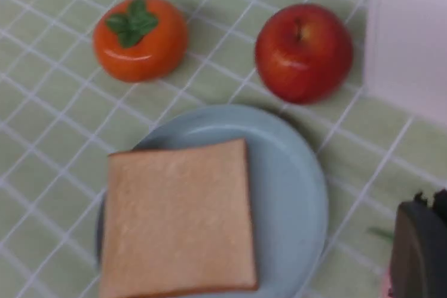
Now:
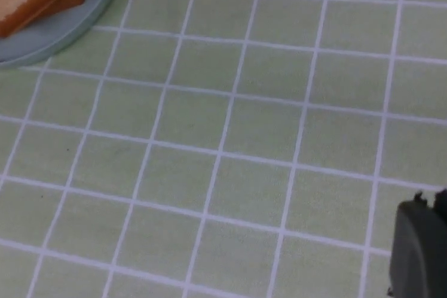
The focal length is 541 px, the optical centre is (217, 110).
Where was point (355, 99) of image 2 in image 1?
out of view
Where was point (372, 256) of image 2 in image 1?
out of view
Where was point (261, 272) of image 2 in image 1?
out of view
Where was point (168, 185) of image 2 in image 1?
out of view
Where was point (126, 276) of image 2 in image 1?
out of view
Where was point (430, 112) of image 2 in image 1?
out of view
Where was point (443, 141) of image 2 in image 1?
out of view
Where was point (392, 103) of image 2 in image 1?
out of view
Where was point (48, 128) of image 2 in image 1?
out of view
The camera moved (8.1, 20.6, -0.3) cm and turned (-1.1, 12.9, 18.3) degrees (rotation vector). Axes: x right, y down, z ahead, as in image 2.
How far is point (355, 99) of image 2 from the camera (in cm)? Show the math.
In image 1: out of view, so can't triangulate
Depth by eye ≈ 33.6 cm
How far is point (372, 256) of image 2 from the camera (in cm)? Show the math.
In image 1: out of view, so can't triangulate
Depth by eye ≈ 29.9 cm
